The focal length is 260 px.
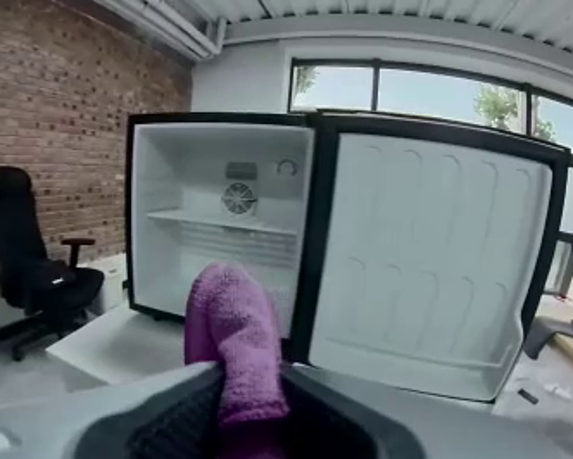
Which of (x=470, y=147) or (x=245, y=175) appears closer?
(x=470, y=147)

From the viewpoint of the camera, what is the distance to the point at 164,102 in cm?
236.6

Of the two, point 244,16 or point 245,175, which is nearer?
point 245,175

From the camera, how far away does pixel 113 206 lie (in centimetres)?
196.5

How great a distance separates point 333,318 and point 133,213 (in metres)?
0.454

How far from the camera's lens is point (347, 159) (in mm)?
389

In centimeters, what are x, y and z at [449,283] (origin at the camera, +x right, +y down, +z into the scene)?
(22.9, 7.3, 33.9)

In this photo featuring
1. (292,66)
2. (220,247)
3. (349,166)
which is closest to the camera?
(349,166)

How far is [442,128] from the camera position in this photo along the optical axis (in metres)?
0.320

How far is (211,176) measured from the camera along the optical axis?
677mm

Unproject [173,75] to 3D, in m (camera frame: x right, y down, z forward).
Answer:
(-1.149, -1.655, 2.392)

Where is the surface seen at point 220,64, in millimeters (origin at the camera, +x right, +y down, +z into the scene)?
(-705, -1878, 2640)

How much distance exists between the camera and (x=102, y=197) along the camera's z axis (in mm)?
1848

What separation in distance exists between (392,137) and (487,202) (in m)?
0.155

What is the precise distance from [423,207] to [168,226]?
22.85 inches

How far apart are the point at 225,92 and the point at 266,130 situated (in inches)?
105.49

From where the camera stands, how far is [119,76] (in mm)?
1776

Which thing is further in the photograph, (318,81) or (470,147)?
(318,81)

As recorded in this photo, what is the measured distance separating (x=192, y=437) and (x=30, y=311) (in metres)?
1.565

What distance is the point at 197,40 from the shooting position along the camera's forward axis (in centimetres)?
212.8

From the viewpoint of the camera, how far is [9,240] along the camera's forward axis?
3.105 feet

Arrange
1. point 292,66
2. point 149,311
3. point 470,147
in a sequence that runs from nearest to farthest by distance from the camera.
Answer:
1. point 470,147
2. point 149,311
3. point 292,66

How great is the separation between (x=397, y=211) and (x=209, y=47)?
9.168 ft
